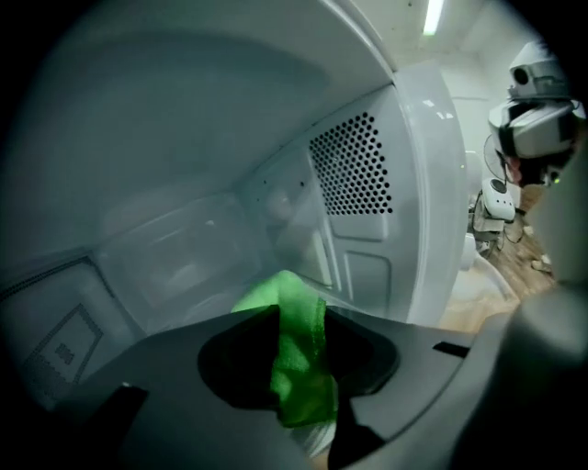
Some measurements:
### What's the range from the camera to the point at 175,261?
207 millimetres, roughly.

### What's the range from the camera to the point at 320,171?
97 millimetres, roughly.

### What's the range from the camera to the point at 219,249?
249 millimetres, roughly.

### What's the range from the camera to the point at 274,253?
219 millimetres, roughly.

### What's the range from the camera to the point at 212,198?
234 millimetres, roughly.

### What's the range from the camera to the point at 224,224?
252 millimetres, roughly.

